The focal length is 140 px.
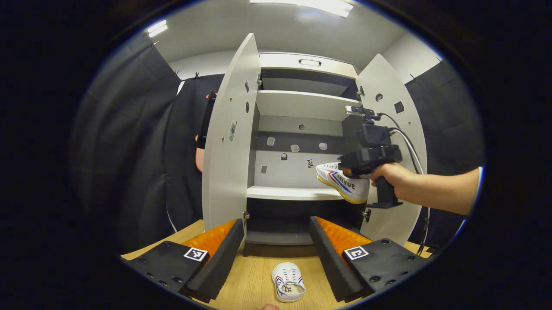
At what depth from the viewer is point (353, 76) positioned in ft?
1.574

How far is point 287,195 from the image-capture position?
0.446 m

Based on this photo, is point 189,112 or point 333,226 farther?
point 189,112

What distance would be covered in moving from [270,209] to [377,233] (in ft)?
1.751

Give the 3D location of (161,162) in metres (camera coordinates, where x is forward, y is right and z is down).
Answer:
(0.721, -0.799, 0.037)

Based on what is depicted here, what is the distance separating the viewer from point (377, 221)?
31.6cm

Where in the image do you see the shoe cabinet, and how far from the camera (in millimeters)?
[302, 107], 595 millimeters

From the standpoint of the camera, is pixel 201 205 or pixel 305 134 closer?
pixel 305 134

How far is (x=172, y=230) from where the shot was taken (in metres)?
0.694

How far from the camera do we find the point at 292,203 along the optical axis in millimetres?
679

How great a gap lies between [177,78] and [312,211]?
1669mm

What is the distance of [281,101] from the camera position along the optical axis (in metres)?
0.556

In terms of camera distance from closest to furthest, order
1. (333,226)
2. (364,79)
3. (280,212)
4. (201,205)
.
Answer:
(333,226)
(364,79)
(280,212)
(201,205)

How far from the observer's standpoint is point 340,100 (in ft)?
1.584

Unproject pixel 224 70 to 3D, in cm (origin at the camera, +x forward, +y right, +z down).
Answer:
(103.3, -49.7, -98.0)

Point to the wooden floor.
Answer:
(254, 280)

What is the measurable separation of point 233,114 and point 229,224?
0.243 meters

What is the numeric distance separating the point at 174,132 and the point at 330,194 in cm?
109.8

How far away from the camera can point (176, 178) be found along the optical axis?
0.815 m
